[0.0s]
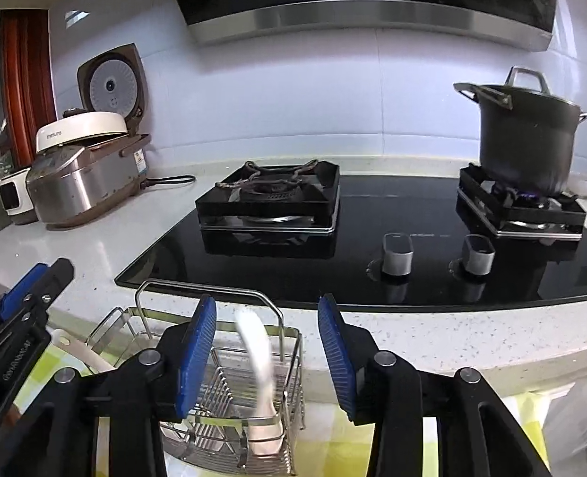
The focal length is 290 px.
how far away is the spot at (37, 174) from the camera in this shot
46.0 centimeters
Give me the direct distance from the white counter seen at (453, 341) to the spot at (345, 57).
65.8 centimeters
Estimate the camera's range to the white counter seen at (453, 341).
22.6 centimeters
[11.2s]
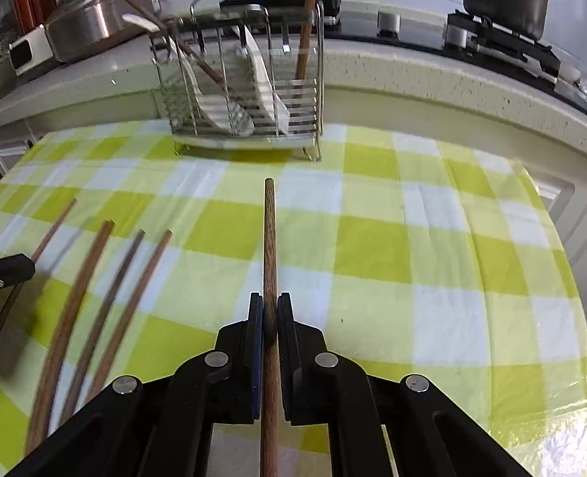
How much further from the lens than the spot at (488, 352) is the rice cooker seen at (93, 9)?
23.8 centimeters
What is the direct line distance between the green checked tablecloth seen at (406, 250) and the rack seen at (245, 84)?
19.2 centimeters
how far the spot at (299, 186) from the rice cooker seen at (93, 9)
67.7 centimeters
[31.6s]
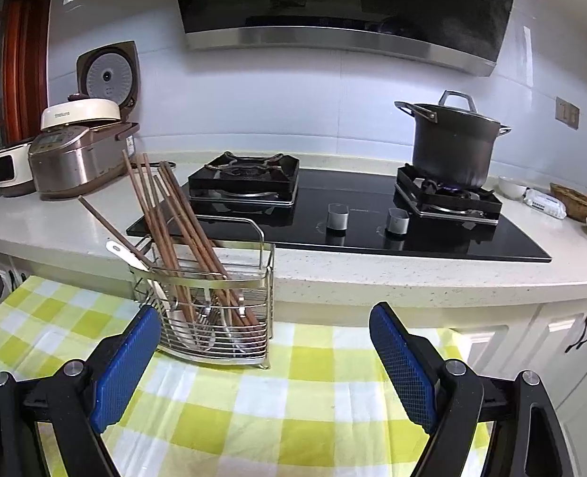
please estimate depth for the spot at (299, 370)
34.5 centimeters
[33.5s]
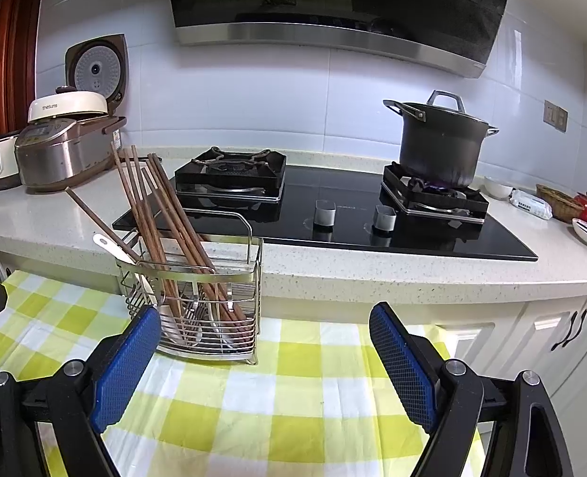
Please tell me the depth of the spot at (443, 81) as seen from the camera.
76.2 centimeters
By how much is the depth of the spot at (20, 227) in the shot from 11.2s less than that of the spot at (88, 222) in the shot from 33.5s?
20.1 centimeters
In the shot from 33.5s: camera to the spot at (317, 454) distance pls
24.0 centimeters
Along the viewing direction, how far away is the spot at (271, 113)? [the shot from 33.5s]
83.3 centimeters
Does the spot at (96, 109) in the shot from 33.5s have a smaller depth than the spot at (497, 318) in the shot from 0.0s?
No
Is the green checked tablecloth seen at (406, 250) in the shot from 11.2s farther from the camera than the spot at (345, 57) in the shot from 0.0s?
No
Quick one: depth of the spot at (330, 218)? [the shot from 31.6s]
45.1 centimeters
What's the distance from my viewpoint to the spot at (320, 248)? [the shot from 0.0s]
38.3 centimeters
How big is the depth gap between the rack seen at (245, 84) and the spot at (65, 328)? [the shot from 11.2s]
6.8 centimeters
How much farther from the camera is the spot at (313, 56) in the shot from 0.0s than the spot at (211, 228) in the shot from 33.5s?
18.2 centimeters
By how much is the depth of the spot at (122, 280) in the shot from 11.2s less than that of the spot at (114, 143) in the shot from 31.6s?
47.6 centimeters
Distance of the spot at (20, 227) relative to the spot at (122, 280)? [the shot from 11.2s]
20.2 centimeters
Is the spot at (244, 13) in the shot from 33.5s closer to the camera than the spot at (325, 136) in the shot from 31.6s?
Yes
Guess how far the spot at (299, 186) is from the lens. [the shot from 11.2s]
26.1 centimeters
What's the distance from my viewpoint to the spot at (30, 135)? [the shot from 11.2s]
43.6 centimeters
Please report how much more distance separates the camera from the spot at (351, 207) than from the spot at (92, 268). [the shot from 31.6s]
18.9 centimeters
